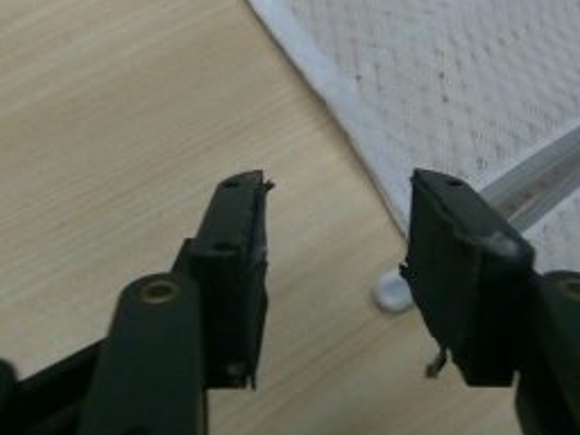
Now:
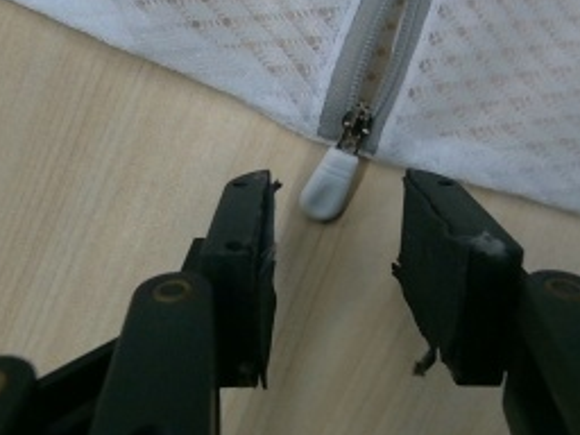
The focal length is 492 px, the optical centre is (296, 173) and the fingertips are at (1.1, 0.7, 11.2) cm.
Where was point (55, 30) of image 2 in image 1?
[277, 57]
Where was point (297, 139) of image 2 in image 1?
[400, 238]
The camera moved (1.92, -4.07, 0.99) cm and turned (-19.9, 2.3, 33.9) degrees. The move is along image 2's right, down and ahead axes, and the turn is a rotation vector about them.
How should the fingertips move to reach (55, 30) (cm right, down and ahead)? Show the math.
Same point in image 1: (277, 57)
Lens distortion: small
Without the rotation = (277, 57) rotated by (19.9, -2.3, -33.9) degrees = (128, -94)
Parallax in y = -94 − 30 = -124 px
Pixels from centre = -94 − 173 = -267 px
Depth = (focal length × move down − pixels from centre × move ahead) / parallax = (492 × (-4.07) − (-267) × 0.99) / (-124) = (-2002.44 − (-264.33)) / (-124) = -1738.11 / (-124) = 14.0 cm
Right of the camera = (x − centre x) × depth / focal length = (55 − 296) × 14.0 / 492 = -6.9 cm
Down from the camera = (y − centre y) × depth / focal length = (30 − 173) × 14.0 / 492 = -4.1 cm
From the fingertips = (right, down, depth) − fingertips = (-6.9, -4.1, 14.0) − (1.1, 0.7, 11.2) = (-8.0, -4.8, 2.8) cm
Is that point where the fingertips would close? no
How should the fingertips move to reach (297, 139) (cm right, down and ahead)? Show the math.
Same point in image 1: (400, 238)
Lens distortion: small
Without the rotation = (400, 238) rotated by (19.9, -2.3, -33.9) degrees = (352, 9)
Parallax in y = 9 − 139 = -130 px
Pixels from centre = 9 − 173 = -164 px
Depth = (focal length × move down − pixels from centre × move ahead) / parallax = (492 × (-4.07) − (-164) × 0.99) / (-130) = (-2002.44 − (-162.36)) / (-130) = -1840.08 / (-130) = 14.2 cm
Right of the camera = (x − centre x) × depth / focal length = (297 − 296) × 14.2 / 492 = 0.0 cm
Down from the camera = (y − centre y) × depth / focal length = (139 − 173) × 14.2 / 492 = -1.0 cm
From the fingertips = (right, down, depth) − fingertips = (0.0, -1.0, 14.2) − (1.1, 0.7, 11.2) = (-1.1, -1.7, 3.0) cm
Is that point where the fingertips would close? no
